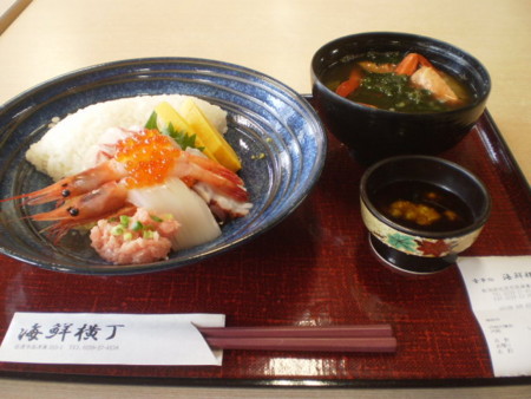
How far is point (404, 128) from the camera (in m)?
0.420
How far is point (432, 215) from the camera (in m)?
0.357
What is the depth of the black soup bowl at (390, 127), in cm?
45.8
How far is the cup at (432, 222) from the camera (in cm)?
38.0
